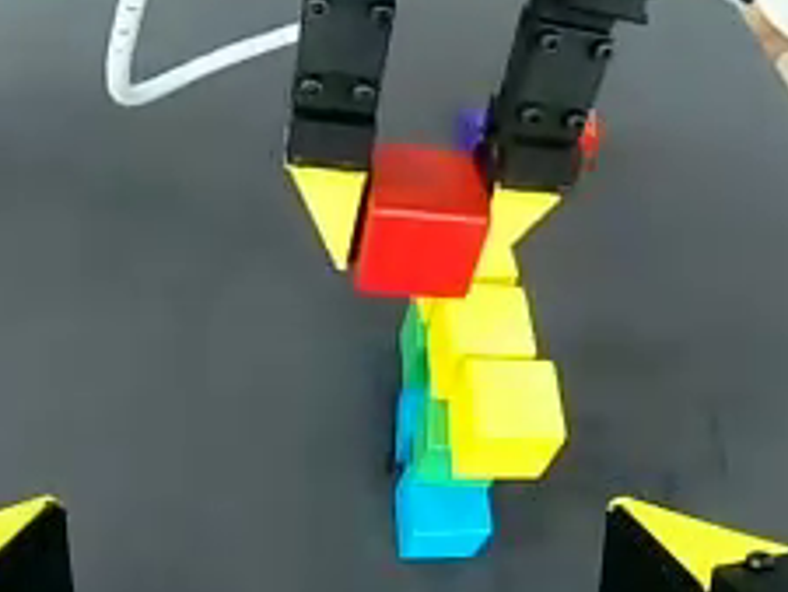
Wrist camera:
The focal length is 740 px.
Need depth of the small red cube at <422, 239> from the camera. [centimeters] 19.0
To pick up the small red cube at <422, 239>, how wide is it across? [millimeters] 32
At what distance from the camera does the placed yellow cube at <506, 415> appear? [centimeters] 22.2
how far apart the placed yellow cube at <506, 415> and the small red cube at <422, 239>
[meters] 0.069
